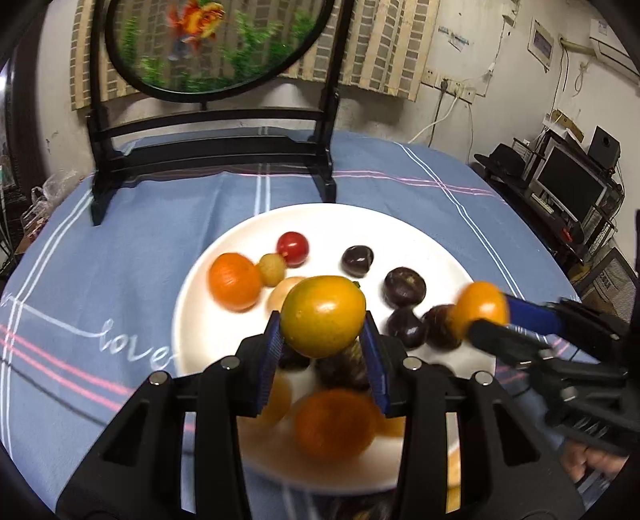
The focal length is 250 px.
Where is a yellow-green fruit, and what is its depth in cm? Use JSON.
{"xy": [323, 316], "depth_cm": 9.5}
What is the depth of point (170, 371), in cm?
14.1
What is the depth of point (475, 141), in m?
1.03
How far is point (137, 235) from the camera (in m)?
0.22
